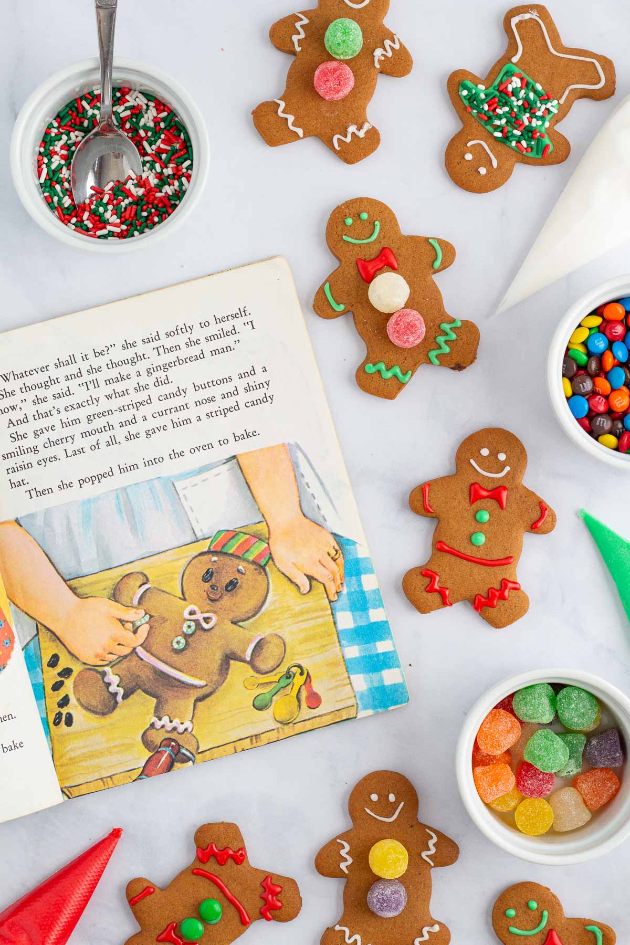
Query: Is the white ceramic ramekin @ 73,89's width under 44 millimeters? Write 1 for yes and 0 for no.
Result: 0
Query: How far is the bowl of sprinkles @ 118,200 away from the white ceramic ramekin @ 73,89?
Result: 52 millimeters.
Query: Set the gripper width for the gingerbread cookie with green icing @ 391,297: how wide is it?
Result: 68 millimeters.
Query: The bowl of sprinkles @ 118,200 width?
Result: 89 millimeters.
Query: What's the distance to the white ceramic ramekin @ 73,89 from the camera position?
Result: 462 millimeters.
